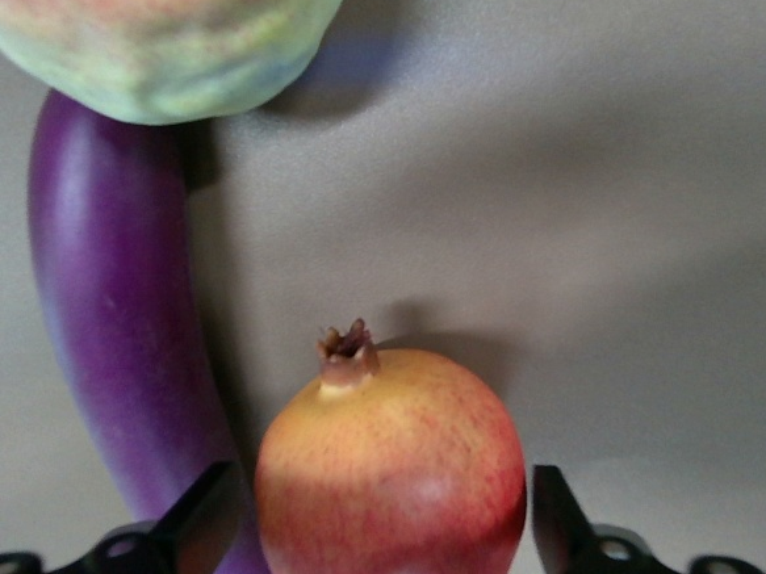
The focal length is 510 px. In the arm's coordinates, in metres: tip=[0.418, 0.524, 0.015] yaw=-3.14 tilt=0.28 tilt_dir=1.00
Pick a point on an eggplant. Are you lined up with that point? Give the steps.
Eggplant: pixel (117, 329)
Spot straight below the gripper: (402, 438)
Gap right in the picture ≈ -0.072 m
Gap up in the picture ≈ 0.055 m
Picture right, in the arm's axes = (cos(yaw), sin(yaw)) = (cos(-3.14), sin(-3.14)) = (-1.000, -0.002)
Picture up, in the arm's axes = (-sin(yaw), cos(yaw)) = (0.002, -1.000)
Move = gap right × picture right + gap up × picture up = -0.072 × (-1.000, -0.002) + 0.055 × (0.002, -1.000) = (0.072, -0.055) m
New position = tip + move = (0.418, 0.524) + (0.072, -0.055) = (0.490, 0.469) m
Length of the move = √(0.072² + (-0.055)²) = 0.091 m
Lined up (within 0.02 m)? 0.091 ≥ 0.02, so no
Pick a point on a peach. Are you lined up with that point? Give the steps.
Peach: pixel (170, 34)
Spot straight below the gripper: (402, 438)
Gap right in the picture ≈ -0.026 m
Gap up in the picture ≈ 0.124 m
Picture right, in the arm's axes = (cos(yaw), sin(yaw)) = (cos(-3.14), sin(-3.14)) = (-1.000, -0.002)
Picture up, in the arm's axes = (-sin(yaw), cos(yaw)) = (0.002, -1.000)
Move = gap right × picture right + gap up × picture up = -0.026 × (-1.000, -0.002) + 0.124 × (0.002, -1.000) = (0.026, -0.124) m
New position = tip + move = (0.418, 0.524) + (0.026, -0.124) = (0.444, 0.400) m
Length of the move = √(0.026² + (-0.124)²) = 0.127 m
Lined up (within 0.02 m)? 0.127 ≥ 0.02, so no
